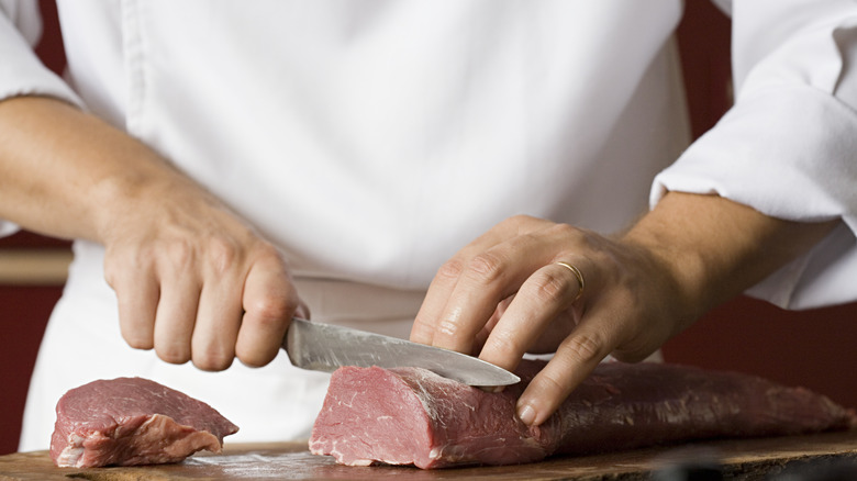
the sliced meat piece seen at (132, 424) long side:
8.5 cm
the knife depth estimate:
71.3 cm
